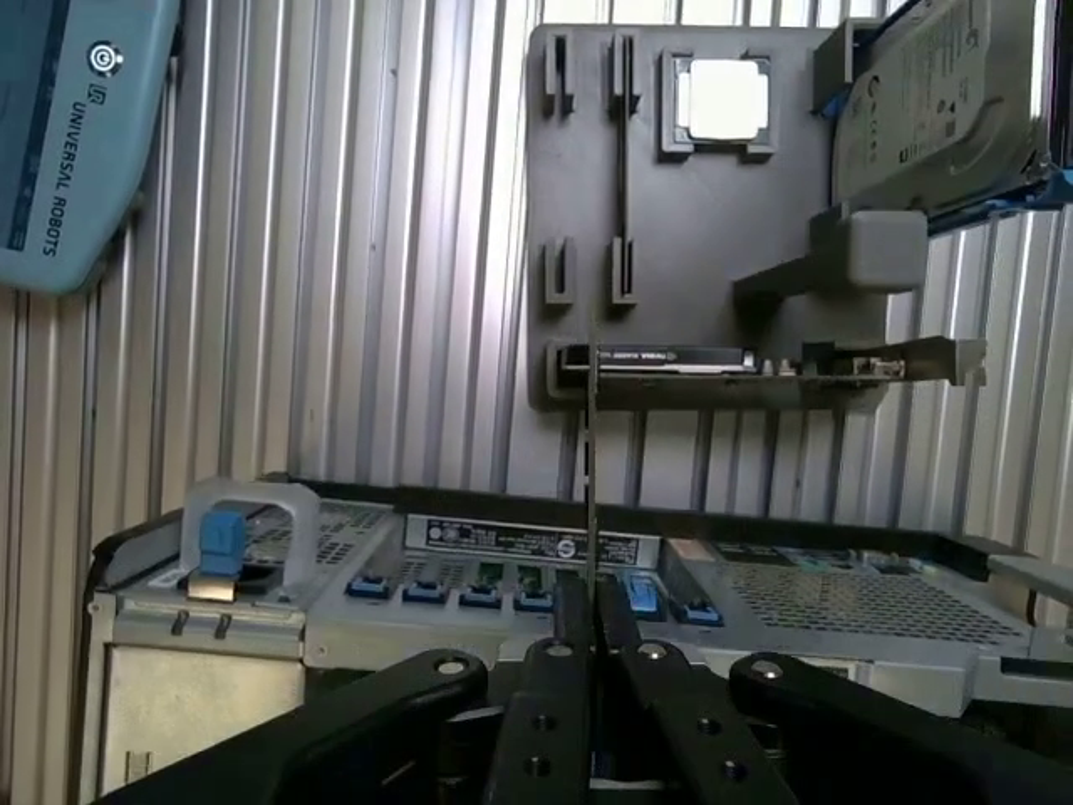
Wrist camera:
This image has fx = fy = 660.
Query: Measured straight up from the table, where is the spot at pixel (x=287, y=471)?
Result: 0.0 cm
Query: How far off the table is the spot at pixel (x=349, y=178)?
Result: 0.0 cm
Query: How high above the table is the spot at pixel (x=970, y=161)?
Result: 12.5 cm
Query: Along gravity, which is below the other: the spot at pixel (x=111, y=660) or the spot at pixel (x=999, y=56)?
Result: the spot at pixel (x=999, y=56)
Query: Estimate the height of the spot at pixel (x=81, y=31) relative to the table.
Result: 4.0 cm
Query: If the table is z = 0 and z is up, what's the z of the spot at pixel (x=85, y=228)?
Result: 3.5 cm
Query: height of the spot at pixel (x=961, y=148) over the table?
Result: 12.1 cm
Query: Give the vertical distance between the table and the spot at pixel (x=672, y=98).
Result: 1.9 cm
